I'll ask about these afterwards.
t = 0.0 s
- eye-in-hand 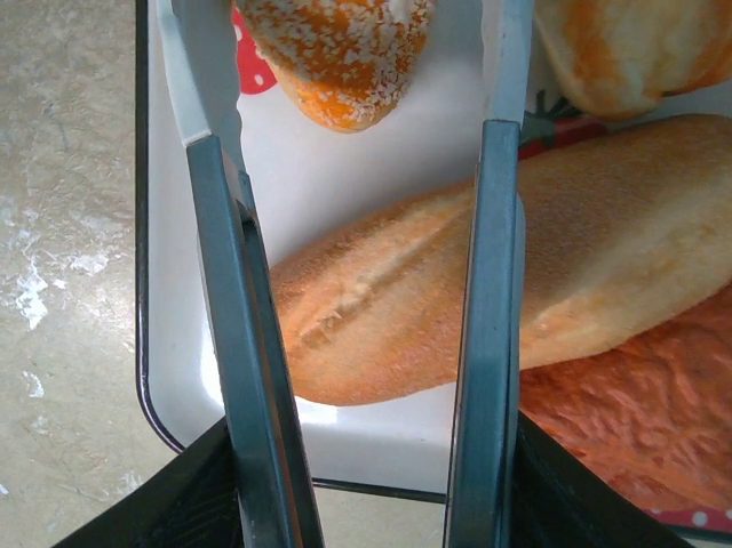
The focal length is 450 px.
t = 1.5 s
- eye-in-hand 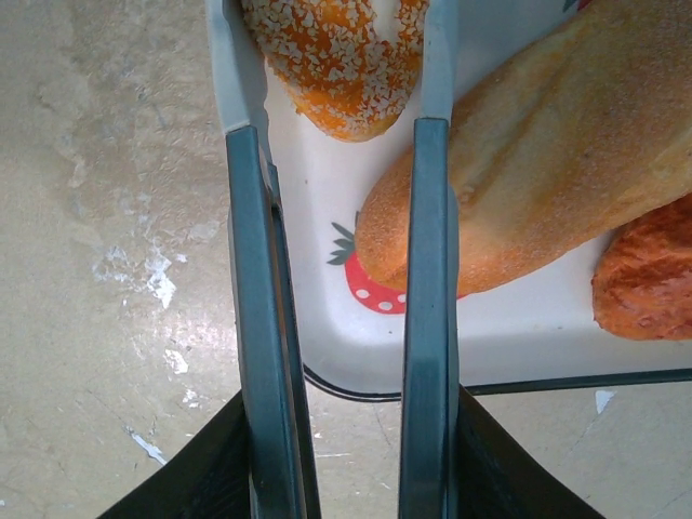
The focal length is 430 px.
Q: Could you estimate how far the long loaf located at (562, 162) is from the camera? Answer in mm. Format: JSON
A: {"estimate_mm": 126}
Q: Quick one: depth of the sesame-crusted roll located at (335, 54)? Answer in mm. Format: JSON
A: {"estimate_mm": 113}
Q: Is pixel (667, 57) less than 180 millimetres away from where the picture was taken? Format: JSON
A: {"estimate": true}
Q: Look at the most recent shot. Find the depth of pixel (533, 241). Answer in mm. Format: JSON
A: {"estimate_mm": 135}
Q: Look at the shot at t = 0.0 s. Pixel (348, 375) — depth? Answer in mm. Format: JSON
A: {"estimate_mm": 150}
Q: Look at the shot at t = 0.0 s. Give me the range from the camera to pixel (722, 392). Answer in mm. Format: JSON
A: {"estimate_mm": 148}
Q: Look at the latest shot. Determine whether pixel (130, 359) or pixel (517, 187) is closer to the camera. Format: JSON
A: {"estimate": "pixel (517, 187)"}
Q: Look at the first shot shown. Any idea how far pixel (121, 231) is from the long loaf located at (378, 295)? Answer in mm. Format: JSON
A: {"estimate_mm": 120}
